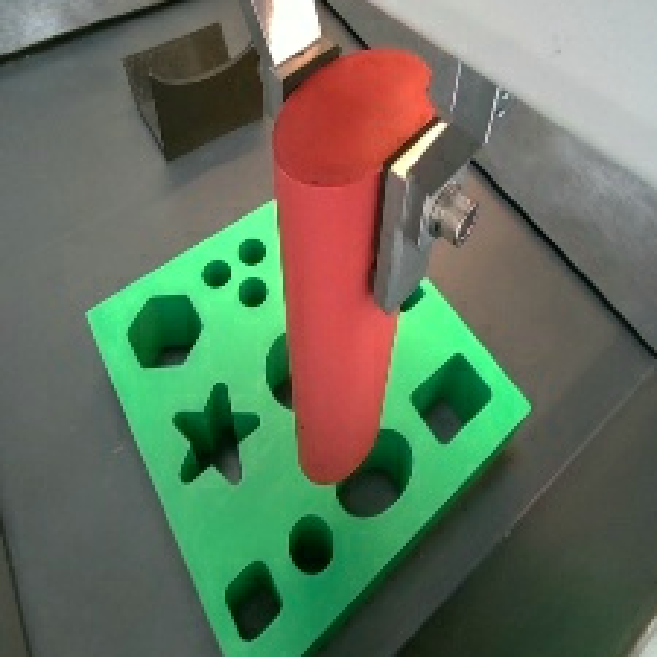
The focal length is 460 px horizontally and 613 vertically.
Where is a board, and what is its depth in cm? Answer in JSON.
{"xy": [159, 325], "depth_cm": 36.0}
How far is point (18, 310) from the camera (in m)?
0.390
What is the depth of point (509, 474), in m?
0.344
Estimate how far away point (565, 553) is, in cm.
25.0
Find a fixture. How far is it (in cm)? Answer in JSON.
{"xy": [194, 91], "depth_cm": 45.8}
